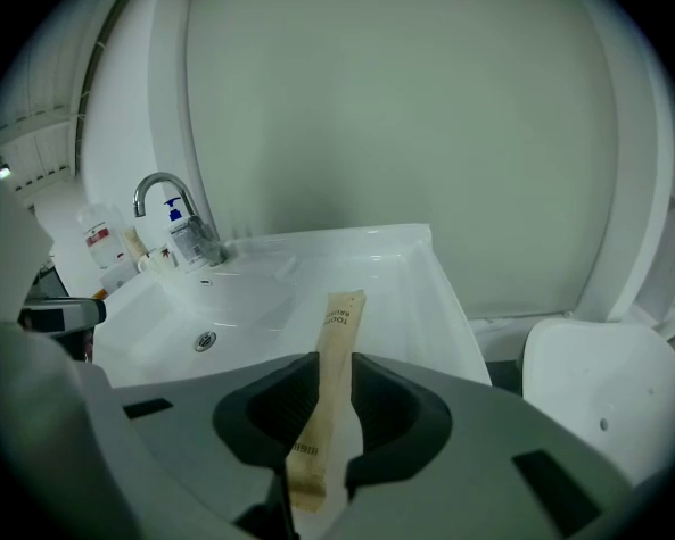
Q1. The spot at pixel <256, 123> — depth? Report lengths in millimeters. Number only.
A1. 392

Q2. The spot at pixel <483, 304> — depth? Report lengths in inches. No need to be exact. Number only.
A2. 19

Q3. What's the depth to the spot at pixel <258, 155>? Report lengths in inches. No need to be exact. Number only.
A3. 17

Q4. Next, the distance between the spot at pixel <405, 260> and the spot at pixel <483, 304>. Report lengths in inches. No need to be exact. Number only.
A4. 18

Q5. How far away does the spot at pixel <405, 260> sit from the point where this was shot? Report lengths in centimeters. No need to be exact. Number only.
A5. 30

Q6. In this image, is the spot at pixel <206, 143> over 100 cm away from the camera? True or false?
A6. false

